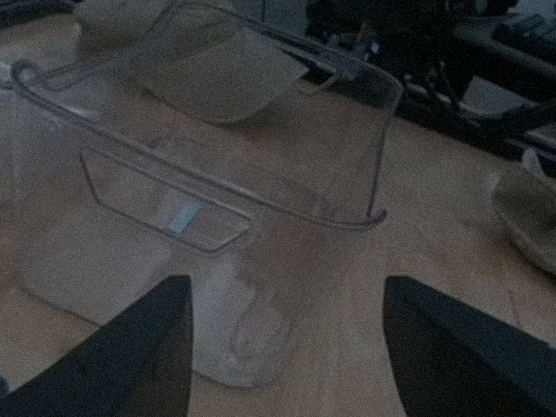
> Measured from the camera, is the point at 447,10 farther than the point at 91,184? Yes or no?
yes
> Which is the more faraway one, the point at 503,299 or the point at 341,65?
point at 341,65
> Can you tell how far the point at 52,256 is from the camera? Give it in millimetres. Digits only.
298
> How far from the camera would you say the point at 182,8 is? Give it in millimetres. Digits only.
539
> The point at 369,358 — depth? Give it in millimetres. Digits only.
333
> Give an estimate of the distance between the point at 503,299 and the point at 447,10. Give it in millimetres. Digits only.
241
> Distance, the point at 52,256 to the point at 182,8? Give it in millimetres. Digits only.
320
